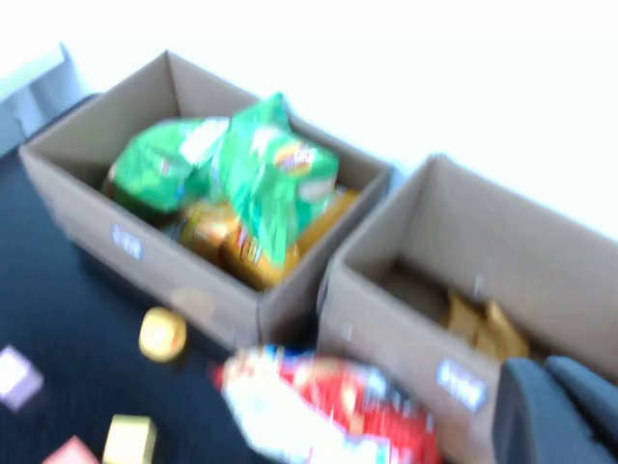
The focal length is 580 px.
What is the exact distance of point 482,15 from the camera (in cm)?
43.7

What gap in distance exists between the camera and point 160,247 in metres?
0.531

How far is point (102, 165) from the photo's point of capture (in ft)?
2.259

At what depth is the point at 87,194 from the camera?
1.850 feet

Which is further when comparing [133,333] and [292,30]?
[133,333]

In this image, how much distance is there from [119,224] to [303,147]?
190 mm

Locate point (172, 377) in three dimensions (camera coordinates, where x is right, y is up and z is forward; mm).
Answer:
(-138, -136, 601)

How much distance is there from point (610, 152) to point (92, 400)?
1.697 feet

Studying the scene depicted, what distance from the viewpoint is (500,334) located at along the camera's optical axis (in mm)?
611

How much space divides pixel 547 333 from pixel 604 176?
0.671 feet

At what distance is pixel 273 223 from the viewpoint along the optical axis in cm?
52.5

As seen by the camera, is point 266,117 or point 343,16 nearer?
point 343,16

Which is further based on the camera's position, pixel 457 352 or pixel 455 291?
pixel 455 291

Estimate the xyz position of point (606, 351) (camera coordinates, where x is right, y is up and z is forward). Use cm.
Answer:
(29.3, -10.5, 57.9)

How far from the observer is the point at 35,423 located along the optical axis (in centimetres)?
57.0

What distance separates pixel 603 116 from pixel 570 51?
0.187 feet

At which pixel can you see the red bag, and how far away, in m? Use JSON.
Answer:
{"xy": [328, 406], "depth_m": 0.464}

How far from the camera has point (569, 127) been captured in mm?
460
